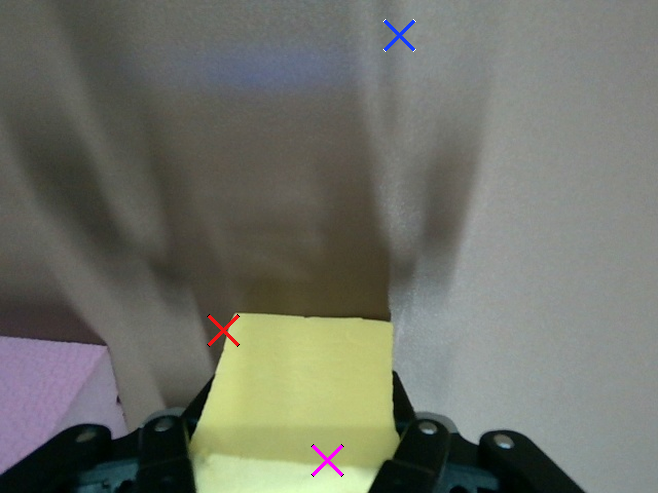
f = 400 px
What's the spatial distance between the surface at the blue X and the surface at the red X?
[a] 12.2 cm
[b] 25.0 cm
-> a
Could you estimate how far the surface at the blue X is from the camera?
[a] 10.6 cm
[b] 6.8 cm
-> a
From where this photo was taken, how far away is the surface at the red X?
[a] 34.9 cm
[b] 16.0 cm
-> b
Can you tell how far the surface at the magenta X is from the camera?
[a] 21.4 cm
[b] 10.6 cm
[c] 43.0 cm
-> b
